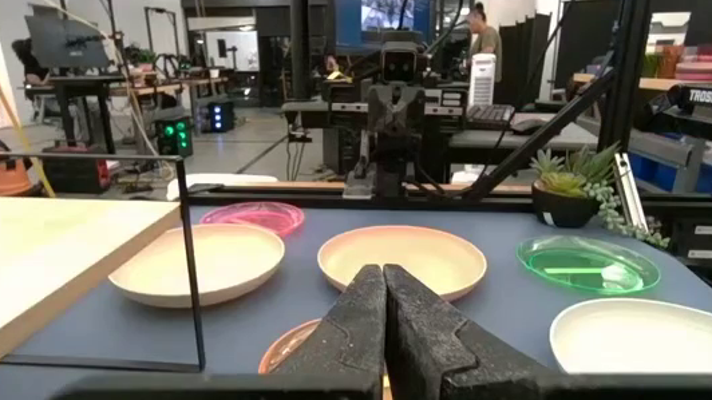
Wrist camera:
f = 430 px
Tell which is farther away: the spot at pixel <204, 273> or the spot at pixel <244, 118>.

the spot at pixel <244, 118>

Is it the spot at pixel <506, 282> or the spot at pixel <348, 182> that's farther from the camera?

the spot at pixel <348, 182>

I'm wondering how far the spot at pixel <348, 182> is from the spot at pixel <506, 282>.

16.1 inches

